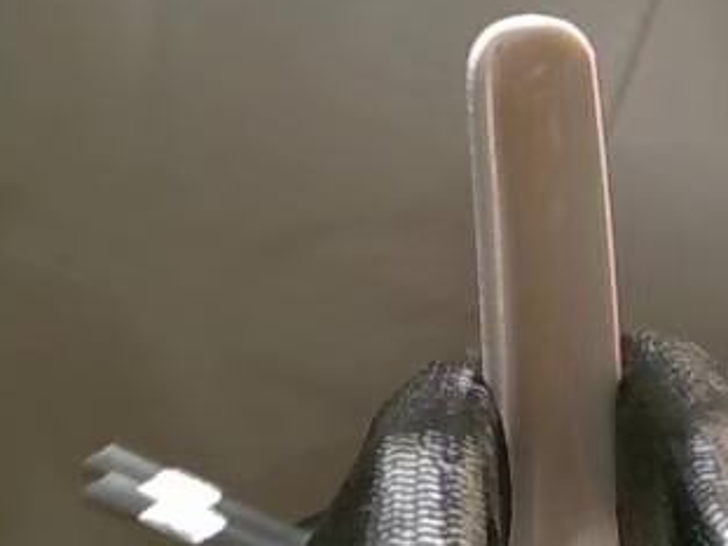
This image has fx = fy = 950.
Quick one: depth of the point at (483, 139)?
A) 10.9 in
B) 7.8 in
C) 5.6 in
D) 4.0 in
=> D
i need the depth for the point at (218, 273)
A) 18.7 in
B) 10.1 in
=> A
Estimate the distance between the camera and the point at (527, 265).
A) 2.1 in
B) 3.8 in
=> B
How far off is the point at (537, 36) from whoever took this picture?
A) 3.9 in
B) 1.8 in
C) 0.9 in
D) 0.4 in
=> A
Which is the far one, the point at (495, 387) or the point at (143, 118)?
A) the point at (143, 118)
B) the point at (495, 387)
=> A
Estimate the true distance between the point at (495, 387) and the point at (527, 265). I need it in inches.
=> 0.5 in
